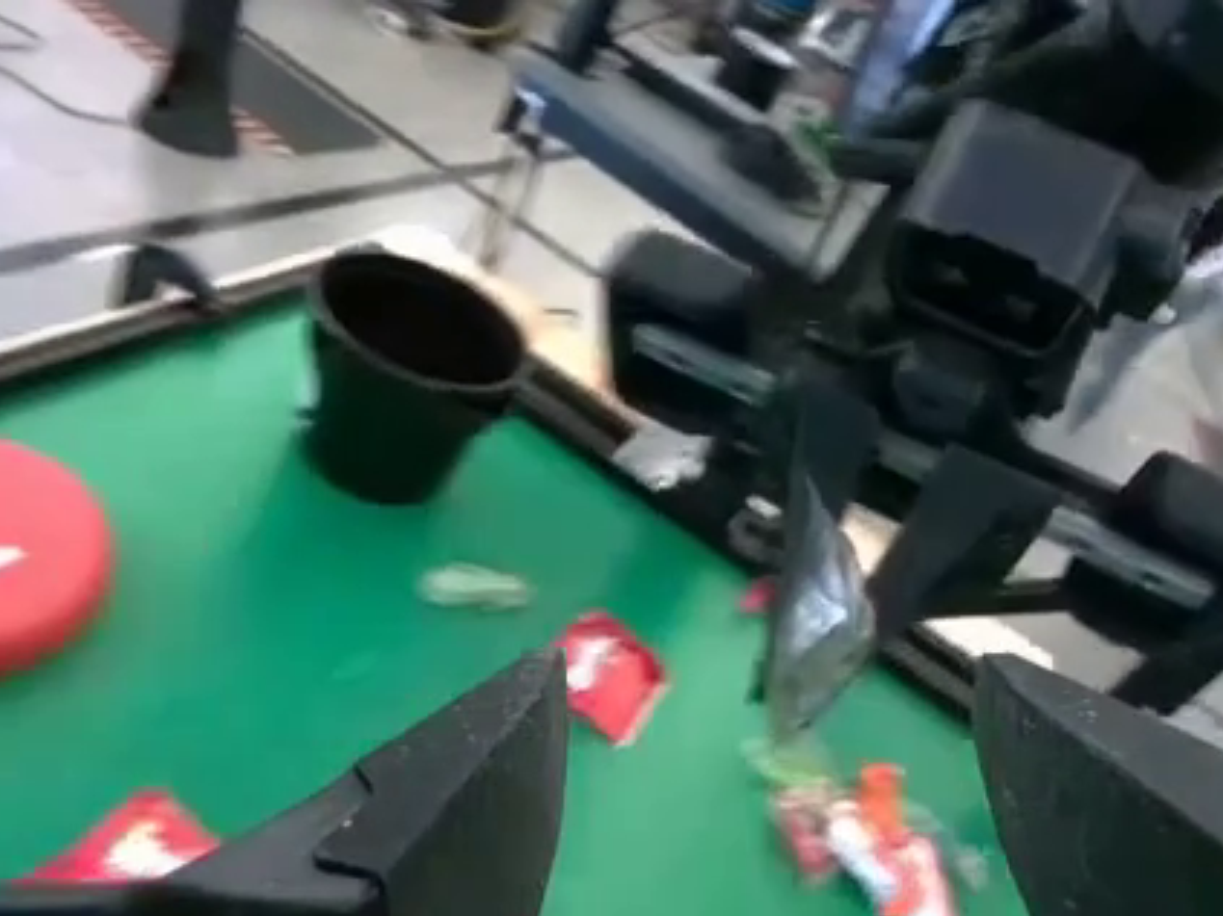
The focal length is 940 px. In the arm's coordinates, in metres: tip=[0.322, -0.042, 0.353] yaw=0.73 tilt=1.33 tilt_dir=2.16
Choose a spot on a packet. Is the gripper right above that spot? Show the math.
Packet: pixel (813, 619)
Spot straight below the gripper: below the picture
Gap right in the picture ≈ 0.044 m
Gap up in the picture ≈ 0.079 m
Picture right, in the arm's axes = (cos(yaw), sin(yaw)) = (cos(0.73), sin(0.73)) = (0.745, 0.667)
Picture up, in the arm's axes = (-sin(yaw), cos(yaw)) = (-0.667, 0.745)
Move = gap right × picture right + gap up × picture up = 0.044 × (0.745, 0.667) + 0.079 × (-0.667, 0.745) = (-0.020, 0.088) m
Target = tip + move = (0.322, -0.042) + (-0.020, 0.088) = (0.302, 0.046) m
Distance to move = √((-0.020)² + 0.088²) = 0.090 m
Lined up (within 0.02 m)? 0.090 ≥ 0.02, so no
